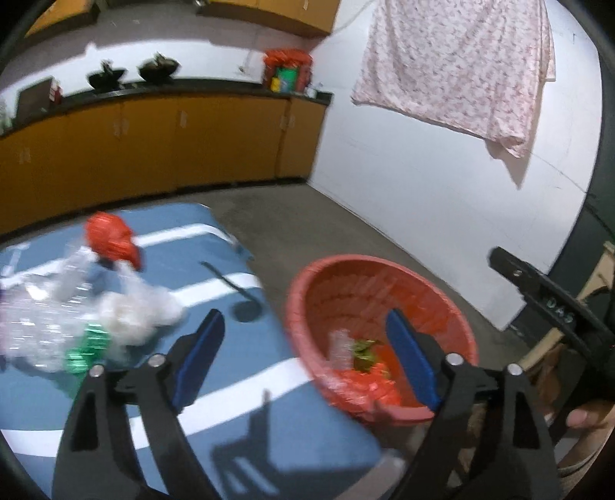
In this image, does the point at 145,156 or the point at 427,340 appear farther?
the point at 145,156

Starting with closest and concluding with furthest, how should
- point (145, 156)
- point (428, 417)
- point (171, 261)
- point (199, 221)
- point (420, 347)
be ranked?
point (420, 347) < point (428, 417) < point (171, 261) < point (199, 221) < point (145, 156)

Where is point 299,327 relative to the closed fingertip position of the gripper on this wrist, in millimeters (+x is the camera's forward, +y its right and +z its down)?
(102, -7, 42)

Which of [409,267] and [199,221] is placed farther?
[409,267]

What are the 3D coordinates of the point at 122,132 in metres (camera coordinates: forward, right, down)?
(0.939, -1.086, -0.702)

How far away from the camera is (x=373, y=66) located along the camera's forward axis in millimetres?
1236

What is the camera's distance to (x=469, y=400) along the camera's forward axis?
0.154 ft

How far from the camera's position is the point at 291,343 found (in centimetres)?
22.5

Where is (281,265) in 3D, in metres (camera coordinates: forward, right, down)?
(1.119, -0.117, 0.064)

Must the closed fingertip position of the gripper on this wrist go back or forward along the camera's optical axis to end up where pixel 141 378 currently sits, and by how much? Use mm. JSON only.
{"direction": "back", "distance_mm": 76}

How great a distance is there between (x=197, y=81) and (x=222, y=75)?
0.736ft

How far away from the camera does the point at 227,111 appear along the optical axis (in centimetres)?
128.5

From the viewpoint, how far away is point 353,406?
0.171 m

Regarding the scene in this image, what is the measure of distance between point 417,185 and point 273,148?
1.074 m

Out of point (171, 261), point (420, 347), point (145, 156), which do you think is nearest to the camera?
point (420, 347)

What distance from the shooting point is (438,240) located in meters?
1.257

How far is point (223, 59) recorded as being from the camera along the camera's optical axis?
1397 mm

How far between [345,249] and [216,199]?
3.043 feet

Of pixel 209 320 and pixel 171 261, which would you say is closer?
pixel 209 320

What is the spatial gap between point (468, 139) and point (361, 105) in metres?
0.821

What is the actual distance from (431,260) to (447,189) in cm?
44.9

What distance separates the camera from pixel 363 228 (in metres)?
1.615

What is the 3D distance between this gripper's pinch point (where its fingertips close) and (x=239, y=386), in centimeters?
10.6

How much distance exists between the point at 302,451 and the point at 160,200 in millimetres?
1657

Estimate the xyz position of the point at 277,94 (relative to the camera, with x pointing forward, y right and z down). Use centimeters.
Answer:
(140.2, -20.8, -111.5)

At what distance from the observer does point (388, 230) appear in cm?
154.1

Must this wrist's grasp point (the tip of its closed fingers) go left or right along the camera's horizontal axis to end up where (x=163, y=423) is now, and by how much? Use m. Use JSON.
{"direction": "left", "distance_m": 0.038}
